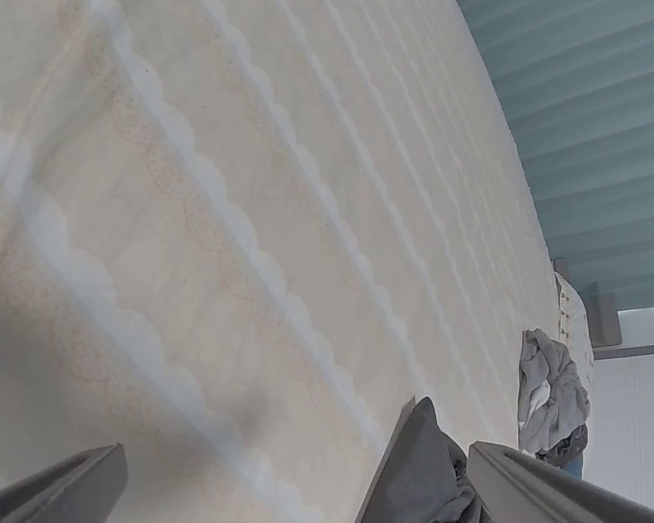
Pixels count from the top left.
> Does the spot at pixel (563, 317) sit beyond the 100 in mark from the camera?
nope
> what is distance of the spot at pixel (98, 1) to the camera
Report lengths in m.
It's about 0.132 m away.
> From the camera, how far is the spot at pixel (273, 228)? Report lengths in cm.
About 20.2 cm.
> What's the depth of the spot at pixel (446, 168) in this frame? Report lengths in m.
It's 0.457 m away.
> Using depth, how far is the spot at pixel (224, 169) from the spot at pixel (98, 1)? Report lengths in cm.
10.3 cm
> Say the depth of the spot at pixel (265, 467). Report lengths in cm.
16.6 cm.
